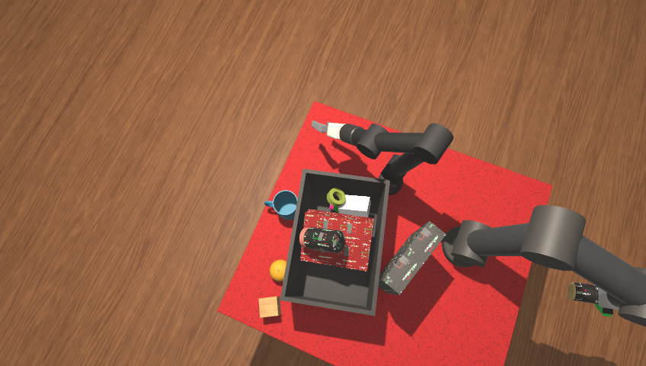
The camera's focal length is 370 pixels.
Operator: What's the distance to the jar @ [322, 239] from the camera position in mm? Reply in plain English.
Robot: 1035 millimeters from the camera.
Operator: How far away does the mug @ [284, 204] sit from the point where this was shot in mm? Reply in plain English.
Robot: Depth: 1311 millimeters.
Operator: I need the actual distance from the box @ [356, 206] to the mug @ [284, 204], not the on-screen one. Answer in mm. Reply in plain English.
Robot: approx 281 millimeters
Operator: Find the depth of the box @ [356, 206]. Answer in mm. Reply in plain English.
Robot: Estimated at 1163 millimeters.
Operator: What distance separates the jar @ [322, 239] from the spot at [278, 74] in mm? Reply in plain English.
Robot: 1487 millimeters or so.
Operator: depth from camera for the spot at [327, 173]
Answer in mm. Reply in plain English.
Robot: Its depth is about 1109 millimeters.
